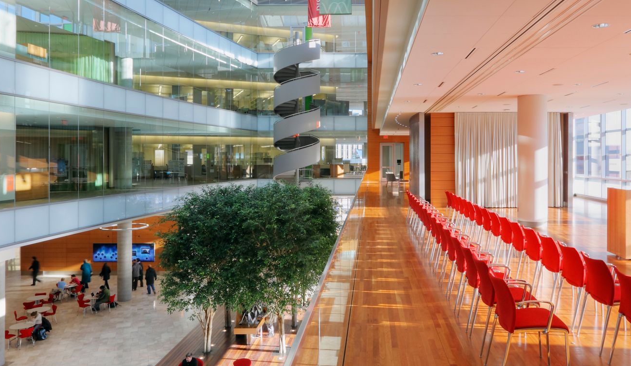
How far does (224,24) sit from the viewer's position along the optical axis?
21.7 metres

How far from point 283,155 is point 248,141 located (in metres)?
6.27

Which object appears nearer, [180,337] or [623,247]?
[623,247]

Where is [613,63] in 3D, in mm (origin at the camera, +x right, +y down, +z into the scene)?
(4979, -1993, 7339)

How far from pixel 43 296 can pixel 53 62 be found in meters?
10.2

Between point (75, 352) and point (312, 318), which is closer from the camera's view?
point (312, 318)

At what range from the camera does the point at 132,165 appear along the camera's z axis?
1474cm

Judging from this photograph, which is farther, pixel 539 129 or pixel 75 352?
pixel 75 352

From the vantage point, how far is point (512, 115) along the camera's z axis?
50.1ft

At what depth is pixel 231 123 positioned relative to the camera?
22231 mm

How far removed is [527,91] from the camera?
10501 mm

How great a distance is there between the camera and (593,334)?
435 cm

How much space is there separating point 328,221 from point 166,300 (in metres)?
5.67

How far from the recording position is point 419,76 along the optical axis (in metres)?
8.83

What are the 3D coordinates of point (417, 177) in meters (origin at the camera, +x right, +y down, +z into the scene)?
(3.94, -0.22, 17.66)

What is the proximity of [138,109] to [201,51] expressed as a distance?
5.13 meters

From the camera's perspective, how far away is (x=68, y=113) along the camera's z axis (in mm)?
12078

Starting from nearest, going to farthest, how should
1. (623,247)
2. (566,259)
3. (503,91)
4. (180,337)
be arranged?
(566,259)
(623,247)
(503,91)
(180,337)

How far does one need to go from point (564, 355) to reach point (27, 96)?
444 inches

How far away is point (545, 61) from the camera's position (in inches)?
286

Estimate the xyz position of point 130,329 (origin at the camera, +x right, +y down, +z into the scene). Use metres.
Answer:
(-5.73, 4.60, 15.36)

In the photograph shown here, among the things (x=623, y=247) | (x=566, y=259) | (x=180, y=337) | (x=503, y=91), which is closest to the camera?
(x=566, y=259)

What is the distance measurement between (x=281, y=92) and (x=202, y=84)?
3434mm
